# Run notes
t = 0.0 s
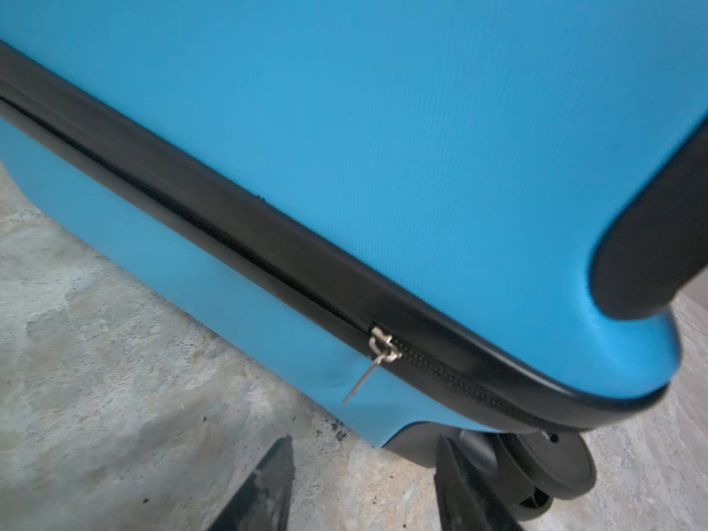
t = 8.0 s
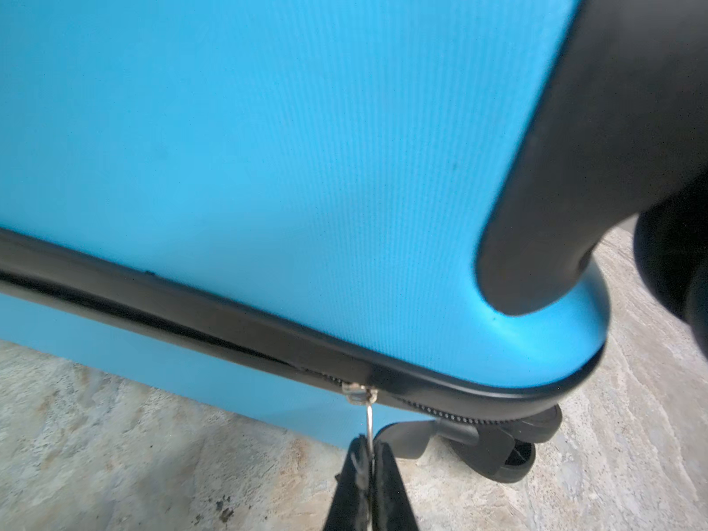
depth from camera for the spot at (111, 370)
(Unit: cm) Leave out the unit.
16.2
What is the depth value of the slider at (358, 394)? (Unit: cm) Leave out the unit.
8.7
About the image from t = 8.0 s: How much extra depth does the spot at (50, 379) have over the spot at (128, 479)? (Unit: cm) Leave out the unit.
2.9
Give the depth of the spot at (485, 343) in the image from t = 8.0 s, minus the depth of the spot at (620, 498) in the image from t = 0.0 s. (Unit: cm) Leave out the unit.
-12.1
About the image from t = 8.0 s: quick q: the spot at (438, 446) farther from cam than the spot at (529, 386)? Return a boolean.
true
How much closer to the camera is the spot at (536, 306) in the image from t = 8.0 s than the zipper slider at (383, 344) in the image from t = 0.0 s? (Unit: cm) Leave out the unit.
2.2
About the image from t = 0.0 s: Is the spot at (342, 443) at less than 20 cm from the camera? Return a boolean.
true
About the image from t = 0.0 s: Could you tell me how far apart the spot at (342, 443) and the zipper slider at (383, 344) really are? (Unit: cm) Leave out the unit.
11.1
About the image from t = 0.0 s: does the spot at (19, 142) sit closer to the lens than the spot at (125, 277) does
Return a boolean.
true
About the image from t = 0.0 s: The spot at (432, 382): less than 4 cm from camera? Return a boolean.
false
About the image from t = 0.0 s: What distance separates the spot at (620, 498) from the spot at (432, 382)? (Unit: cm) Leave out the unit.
21.9
